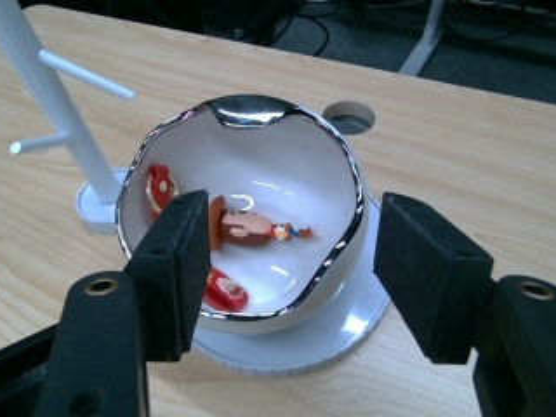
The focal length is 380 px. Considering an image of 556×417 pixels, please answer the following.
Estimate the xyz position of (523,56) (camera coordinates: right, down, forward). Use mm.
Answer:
(938, -581, 1468)

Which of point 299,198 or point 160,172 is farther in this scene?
point 299,198

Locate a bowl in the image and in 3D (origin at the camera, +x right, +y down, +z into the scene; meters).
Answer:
[292,172], at (0.010, -0.024, 0.251)

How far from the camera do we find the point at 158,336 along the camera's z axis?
0.249 ft

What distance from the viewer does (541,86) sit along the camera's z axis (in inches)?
53.69

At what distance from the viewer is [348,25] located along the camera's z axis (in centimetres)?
166.6

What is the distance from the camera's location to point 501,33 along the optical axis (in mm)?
1570

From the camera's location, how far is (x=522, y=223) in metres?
0.28

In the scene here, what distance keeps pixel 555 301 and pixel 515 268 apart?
22.8 centimetres

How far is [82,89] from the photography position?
1.387ft

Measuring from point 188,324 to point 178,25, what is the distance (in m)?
1.56

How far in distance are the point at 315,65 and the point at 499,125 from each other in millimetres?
192

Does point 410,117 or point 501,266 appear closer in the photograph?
point 501,266

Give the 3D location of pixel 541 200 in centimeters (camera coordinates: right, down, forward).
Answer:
(20.0, -0.6, 29.3)

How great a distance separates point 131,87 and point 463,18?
1710 millimetres

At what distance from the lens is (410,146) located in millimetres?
334

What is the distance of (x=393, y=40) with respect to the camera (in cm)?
156.9

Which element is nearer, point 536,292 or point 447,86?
point 536,292
